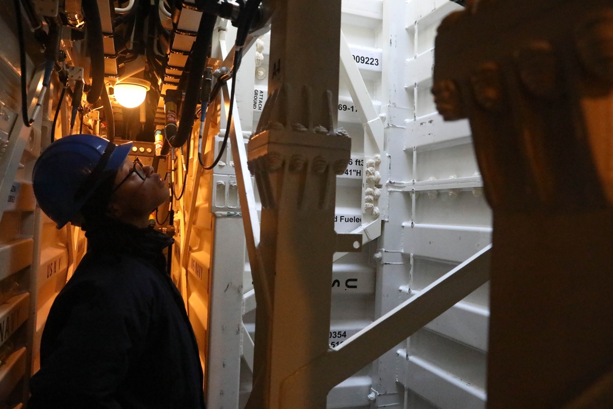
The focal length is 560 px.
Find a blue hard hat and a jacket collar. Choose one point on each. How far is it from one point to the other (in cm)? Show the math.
Blue hard hat: at (73, 173), depth ≈ 149.8 cm
Jacket collar: at (126, 238), depth ≈ 148.7 cm
Gap across the image ≈ 22.4 cm
Depth gap = 149.8 − 148.7 = 1.1 cm
Total distance = √(gap across the image² + depth gap²) = √(22.4² + 1.1²) = 22.4 cm
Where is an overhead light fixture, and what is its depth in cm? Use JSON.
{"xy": [131, 92], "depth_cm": 274.4}
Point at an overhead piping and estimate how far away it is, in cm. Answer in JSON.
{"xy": [194, 78], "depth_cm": 194.1}
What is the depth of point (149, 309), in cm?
140.0
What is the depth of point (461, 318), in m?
2.191
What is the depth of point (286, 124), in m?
1.337
